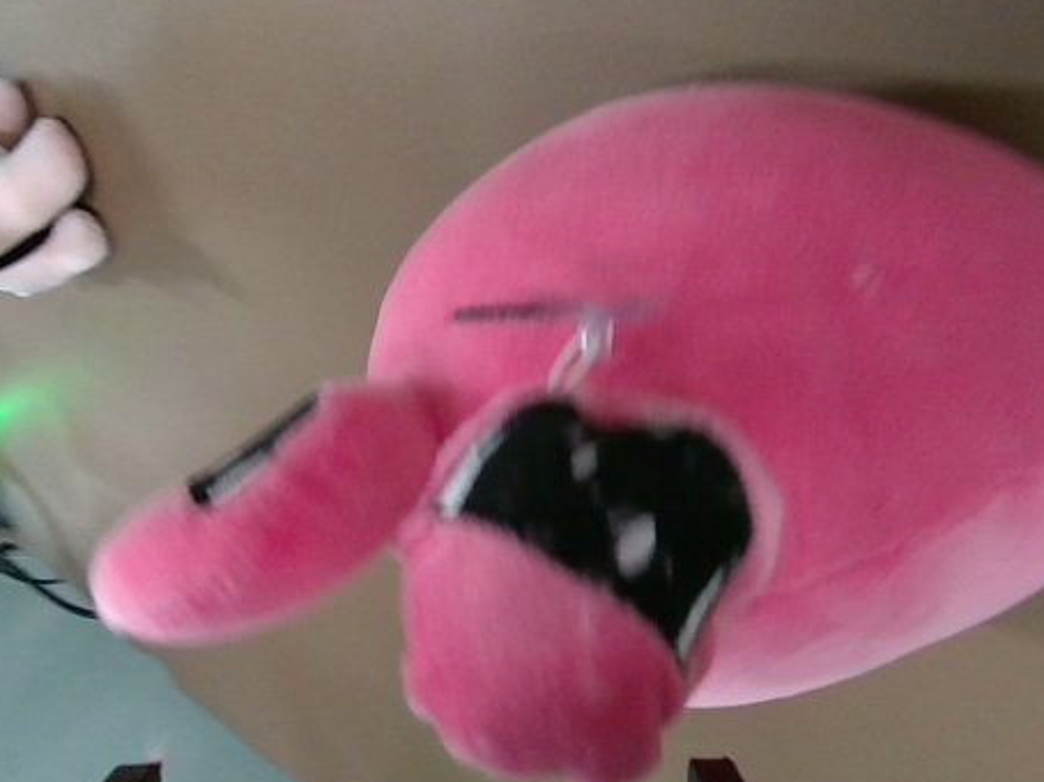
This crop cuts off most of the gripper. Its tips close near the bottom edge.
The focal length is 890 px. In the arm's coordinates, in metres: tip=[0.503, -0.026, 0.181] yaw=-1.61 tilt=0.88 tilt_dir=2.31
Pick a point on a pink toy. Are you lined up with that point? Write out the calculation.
Pink toy: at (861, 419)
Where the gripper would land if lowered straight down: (828, 354)
Offset right in the picture ~ 0.037 m
Offset up in the picture ~ 0.054 m (as if seen from straight overhead; perspective puts the point's pixel below the landing spot)
Picture right, in the arm's axes = (cos(yaw), sin(yaw)) = (cos(-1.61), sin(-1.61)) = (-0.039, -0.999)
Picture up, in the arm's axes = (-sin(yaw), cos(yaw)) = (0.999, -0.039)
Move = offset right * picture right + offset up * picture up = 0.037 * (-0.039, -0.999) + 0.054 * (0.999, -0.039) = (0.053, -0.039) m
Goal = tip + move = (0.503, -0.026) + (0.053, -0.039) = (0.556, -0.065) m
Length of the move = sqrt(0.053**2 + (-0.039)**2) = 0.066 m
Lined up (within 0.02 m)? 0.066 >= 0.02, so no
